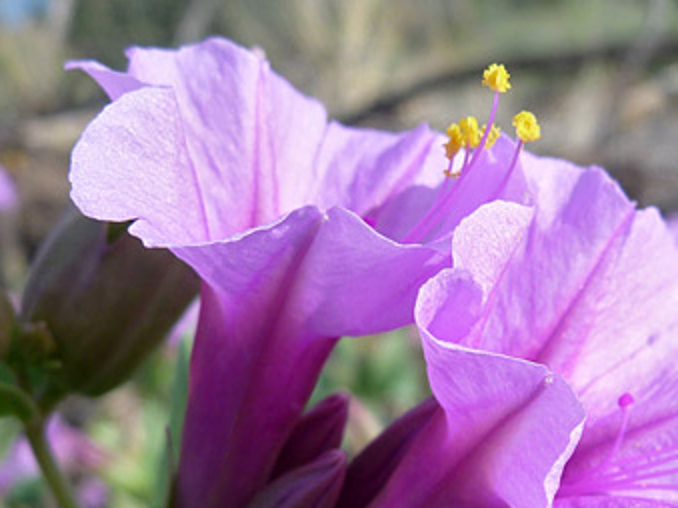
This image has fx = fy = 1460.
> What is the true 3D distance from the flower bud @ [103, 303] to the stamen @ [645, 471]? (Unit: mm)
~44 millimeters
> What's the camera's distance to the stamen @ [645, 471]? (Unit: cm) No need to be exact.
~10 centimeters
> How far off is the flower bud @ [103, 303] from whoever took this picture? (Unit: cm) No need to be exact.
~11 centimeters
